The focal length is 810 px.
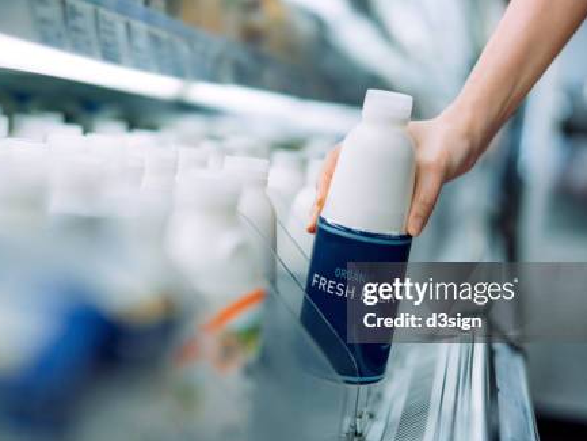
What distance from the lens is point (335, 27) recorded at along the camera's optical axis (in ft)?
8.54

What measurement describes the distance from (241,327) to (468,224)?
2.70 m

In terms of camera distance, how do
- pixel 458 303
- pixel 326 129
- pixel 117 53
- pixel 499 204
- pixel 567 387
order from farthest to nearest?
pixel 567 387
pixel 499 204
pixel 326 129
pixel 117 53
pixel 458 303

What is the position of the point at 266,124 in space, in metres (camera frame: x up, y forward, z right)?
(0.25, 2.12, -0.07)

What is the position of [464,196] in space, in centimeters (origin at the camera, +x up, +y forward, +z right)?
(13, 422, 88)

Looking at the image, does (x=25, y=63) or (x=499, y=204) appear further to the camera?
(x=499, y=204)

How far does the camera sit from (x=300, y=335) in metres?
0.68

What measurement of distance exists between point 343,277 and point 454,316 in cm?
25

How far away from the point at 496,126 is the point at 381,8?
2117mm

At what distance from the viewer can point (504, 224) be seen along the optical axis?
2.93 meters

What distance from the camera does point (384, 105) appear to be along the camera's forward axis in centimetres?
77

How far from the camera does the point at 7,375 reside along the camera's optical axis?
1.60 ft

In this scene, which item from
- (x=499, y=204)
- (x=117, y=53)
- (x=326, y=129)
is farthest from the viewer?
(x=499, y=204)

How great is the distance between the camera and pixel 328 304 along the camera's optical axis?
2.63 ft

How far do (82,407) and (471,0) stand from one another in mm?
4521

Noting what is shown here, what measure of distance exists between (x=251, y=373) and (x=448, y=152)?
38cm

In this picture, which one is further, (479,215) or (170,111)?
(479,215)

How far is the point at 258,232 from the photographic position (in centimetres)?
71

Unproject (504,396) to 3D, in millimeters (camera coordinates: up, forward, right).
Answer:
(-207, 960, 248)

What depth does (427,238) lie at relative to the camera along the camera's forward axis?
86.5 inches

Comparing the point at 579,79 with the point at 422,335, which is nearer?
the point at 422,335

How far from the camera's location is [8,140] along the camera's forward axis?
27.7 inches

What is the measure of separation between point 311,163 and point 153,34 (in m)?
0.34
